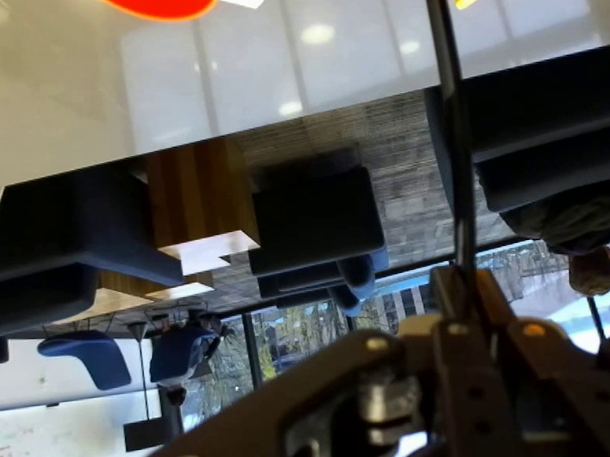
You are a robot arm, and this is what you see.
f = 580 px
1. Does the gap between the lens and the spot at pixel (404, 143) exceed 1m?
yep
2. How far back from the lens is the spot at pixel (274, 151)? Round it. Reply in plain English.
It's about 3.1m away.
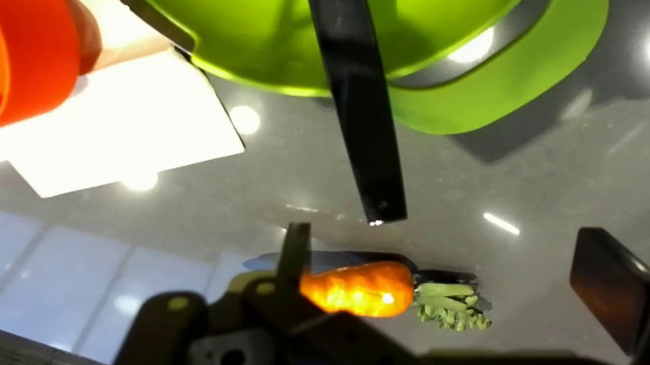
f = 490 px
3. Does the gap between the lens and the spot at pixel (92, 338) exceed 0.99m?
nope
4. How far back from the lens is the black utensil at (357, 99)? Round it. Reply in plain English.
It's about 0.2m away.
